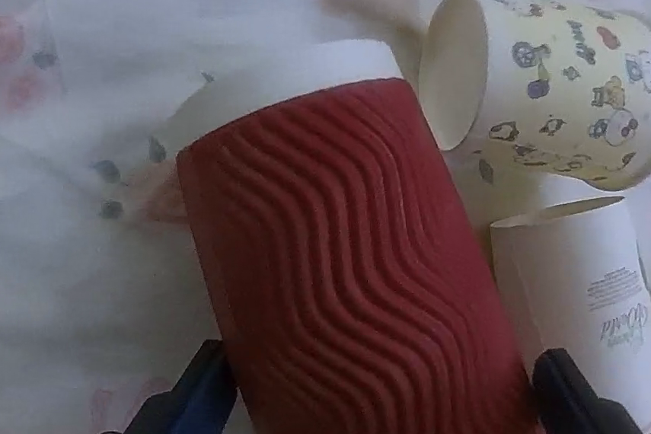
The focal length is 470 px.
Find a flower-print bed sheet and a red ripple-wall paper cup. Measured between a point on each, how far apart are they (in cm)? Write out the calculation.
Flower-print bed sheet: at (1, 121), depth ≈ 9.7 cm
Red ripple-wall paper cup: at (360, 321), depth ≈ 8.6 cm
Gap across the image ≈ 11.4 cm
Depth gap = 9.7 - 8.6 = 1.1 cm
Straight-line distance = √(gap across the image² + depth gap²) = √(11.4² + 1.1²) = 11.5 cm
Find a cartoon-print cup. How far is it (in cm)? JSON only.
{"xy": [565, 100], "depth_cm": 12.2}
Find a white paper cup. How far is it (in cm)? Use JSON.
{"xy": [595, 297], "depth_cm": 13.6}
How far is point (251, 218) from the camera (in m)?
0.089
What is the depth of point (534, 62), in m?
0.117
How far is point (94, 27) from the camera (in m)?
0.107
